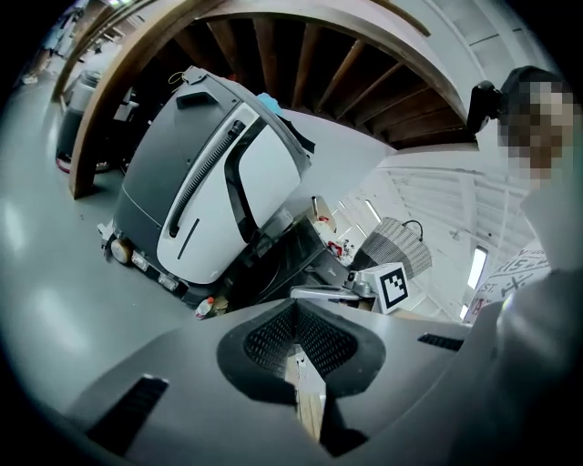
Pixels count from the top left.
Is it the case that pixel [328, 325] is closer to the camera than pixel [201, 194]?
Yes

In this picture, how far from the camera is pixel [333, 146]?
1.580 m

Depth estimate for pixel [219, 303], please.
0.837 m

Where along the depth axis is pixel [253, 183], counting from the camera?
0.474 m

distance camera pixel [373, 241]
0.793 m

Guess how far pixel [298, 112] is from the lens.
1.354 m

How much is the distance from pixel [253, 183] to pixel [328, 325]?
0.491 m

